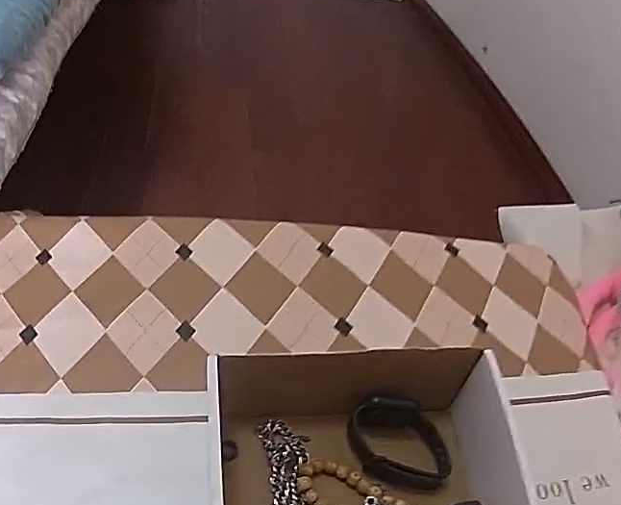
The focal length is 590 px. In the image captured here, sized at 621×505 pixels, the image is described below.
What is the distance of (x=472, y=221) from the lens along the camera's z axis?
1.340m

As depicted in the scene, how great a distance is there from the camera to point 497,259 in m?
0.543

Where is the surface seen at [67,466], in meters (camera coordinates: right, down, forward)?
(-0.153, 0.136, 0.337)

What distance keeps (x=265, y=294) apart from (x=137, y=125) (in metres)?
1.092

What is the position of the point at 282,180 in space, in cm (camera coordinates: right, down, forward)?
(-6.1, -16.3, 133.6)

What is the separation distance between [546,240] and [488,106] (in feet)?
2.951

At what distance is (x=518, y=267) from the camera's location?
0.539 meters

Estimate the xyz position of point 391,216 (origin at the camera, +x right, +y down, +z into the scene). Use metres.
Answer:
(0.181, -0.080, 1.302)

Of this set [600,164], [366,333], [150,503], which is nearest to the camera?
[150,503]

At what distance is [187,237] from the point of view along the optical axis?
50.2 cm

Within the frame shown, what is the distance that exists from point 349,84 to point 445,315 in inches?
53.16

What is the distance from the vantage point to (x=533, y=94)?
147.6cm

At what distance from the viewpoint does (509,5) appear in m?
1.540

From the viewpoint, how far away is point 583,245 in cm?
96.9

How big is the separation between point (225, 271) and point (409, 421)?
7.61 inches

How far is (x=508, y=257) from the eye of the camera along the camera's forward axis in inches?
21.57

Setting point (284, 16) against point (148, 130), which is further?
point (284, 16)

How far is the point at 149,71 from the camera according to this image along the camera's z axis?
1.642 meters

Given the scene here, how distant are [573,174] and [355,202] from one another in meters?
0.537

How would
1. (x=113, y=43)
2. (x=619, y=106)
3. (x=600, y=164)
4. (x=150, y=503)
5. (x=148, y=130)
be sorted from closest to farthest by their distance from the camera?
(x=150, y=503), (x=619, y=106), (x=600, y=164), (x=148, y=130), (x=113, y=43)

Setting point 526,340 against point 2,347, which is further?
point 526,340

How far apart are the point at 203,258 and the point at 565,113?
116.2 cm

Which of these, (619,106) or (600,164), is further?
(600,164)
